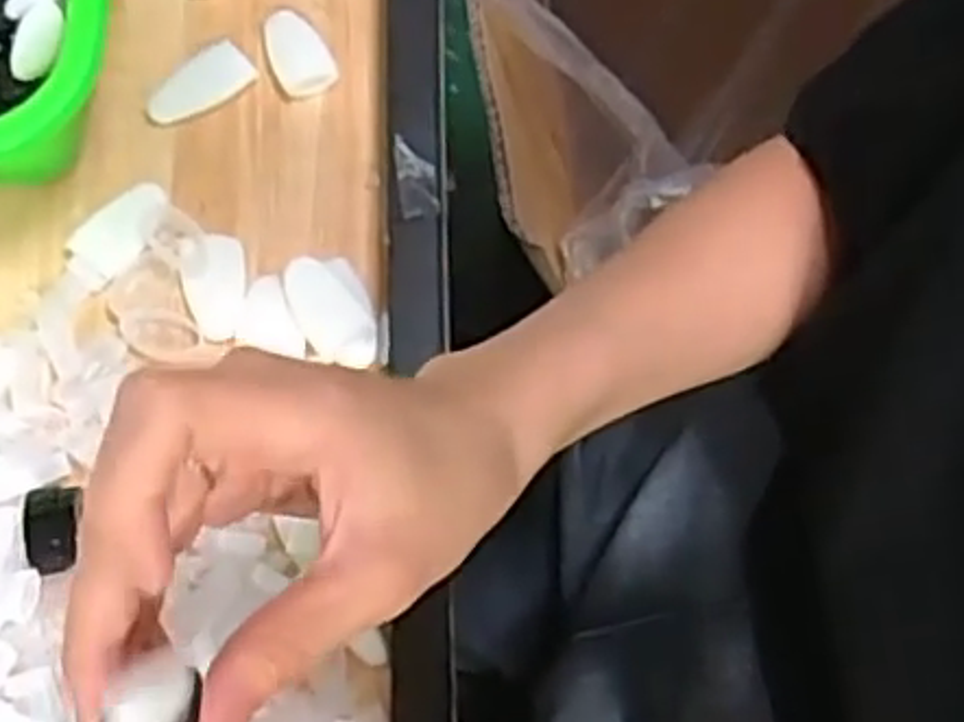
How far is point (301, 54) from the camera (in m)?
0.501
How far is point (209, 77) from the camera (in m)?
0.494
